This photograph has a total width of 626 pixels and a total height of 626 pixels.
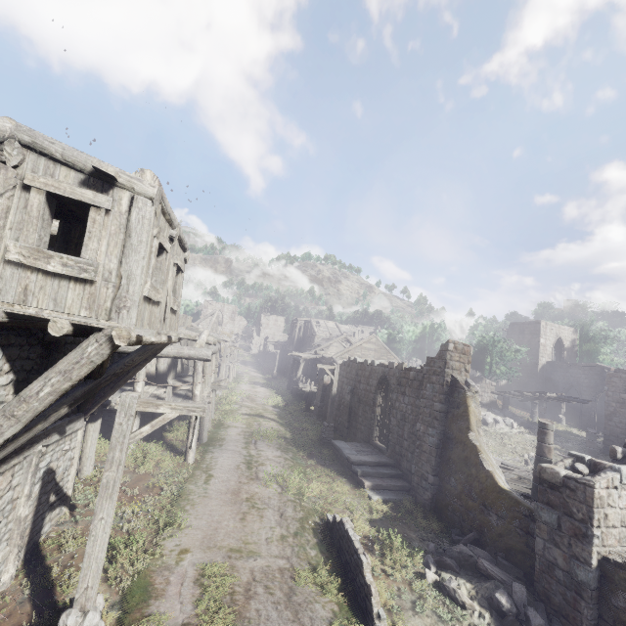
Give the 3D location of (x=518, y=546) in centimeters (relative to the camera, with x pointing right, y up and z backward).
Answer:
(599, -678, -910)

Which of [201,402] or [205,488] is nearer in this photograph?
[205,488]

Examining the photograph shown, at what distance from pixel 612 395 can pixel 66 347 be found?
33.0 metres

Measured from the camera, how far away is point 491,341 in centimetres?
3303

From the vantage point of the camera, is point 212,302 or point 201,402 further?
point 212,302

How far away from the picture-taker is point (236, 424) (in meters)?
19.8

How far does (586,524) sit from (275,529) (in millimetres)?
8142

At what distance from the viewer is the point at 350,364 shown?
22.5 meters

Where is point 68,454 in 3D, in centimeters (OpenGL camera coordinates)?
(-683, -396, -877)

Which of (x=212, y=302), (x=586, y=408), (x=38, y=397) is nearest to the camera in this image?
(x=38, y=397)

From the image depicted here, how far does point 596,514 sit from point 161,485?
42.3 ft

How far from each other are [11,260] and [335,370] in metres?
16.4

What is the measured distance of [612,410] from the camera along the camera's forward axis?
2330 centimetres

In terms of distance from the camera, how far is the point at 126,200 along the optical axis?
18.8 ft

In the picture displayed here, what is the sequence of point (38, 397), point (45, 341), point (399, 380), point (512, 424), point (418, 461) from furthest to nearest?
point (512, 424), point (399, 380), point (418, 461), point (45, 341), point (38, 397)

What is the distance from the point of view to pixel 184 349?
14.2 meters

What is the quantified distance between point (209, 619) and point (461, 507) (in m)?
8.98

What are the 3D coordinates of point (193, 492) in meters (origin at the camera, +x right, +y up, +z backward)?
(-4.23, -6.34, -11.05)

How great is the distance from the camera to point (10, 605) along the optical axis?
6309 mm

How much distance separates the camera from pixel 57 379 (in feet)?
16.9

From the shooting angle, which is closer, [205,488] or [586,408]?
[205,488]

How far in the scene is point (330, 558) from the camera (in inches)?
353

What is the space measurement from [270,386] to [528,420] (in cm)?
2900
